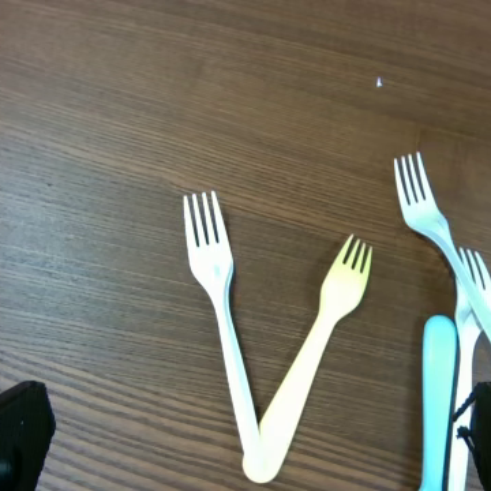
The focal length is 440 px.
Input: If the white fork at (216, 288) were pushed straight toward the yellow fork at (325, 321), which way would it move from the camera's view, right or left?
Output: right
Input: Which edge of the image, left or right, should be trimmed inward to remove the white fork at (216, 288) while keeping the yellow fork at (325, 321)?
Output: left
